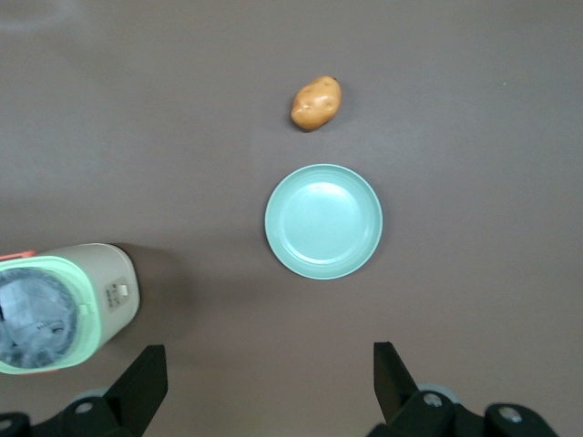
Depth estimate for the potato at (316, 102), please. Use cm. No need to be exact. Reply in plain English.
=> I'd say 55 centimetres.
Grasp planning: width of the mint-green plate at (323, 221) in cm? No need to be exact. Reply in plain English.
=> My estimate is 20 centimetres.
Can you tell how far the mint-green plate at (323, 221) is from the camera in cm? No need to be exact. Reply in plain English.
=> It's 61 centimetres away.
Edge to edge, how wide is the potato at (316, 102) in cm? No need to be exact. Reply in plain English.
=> Close to 6 centimetres.
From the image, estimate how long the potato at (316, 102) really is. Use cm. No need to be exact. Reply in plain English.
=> About 9 centimetres.
